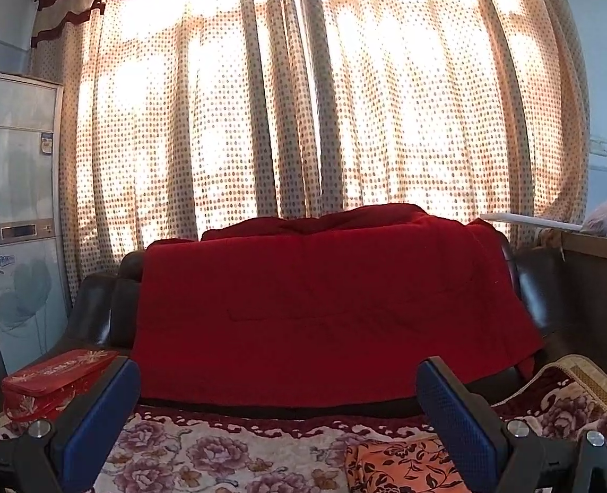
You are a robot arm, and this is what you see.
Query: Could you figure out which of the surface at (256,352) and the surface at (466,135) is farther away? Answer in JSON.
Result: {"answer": "surface at (466,135)"}
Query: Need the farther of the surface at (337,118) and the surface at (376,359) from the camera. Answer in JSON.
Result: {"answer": "surface at (337,118)"}
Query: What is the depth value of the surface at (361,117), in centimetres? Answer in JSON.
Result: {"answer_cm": 118.2}
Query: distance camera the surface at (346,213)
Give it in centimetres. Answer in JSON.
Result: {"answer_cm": 112.5}
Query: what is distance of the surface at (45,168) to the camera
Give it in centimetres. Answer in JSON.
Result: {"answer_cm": 111.7}
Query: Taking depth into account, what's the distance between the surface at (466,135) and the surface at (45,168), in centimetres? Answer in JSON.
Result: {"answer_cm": 182.1}
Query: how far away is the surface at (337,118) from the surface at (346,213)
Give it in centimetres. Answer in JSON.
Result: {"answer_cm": 36.1}
